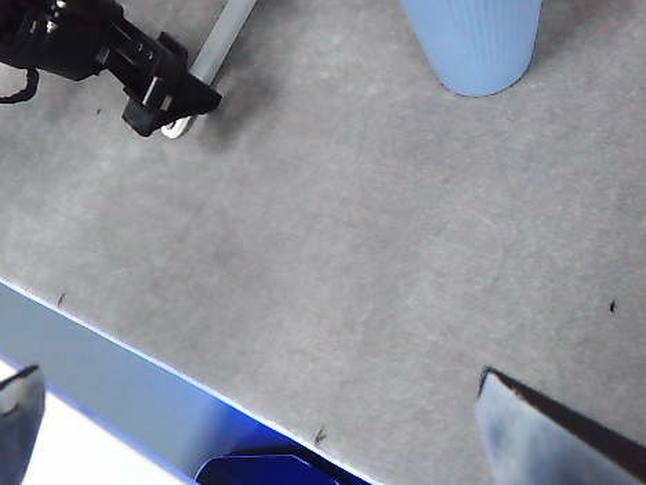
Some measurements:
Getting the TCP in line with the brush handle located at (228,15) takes 2.6 cm left and 7.5 cm up.
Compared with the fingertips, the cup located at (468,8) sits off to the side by 9.6 cm right.
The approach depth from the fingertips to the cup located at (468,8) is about 20.1 cm.
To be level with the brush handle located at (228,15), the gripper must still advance 37.5 cm.
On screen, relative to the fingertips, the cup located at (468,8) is higher.
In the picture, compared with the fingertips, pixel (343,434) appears lower.
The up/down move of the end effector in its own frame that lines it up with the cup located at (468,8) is 7.7 cm up.
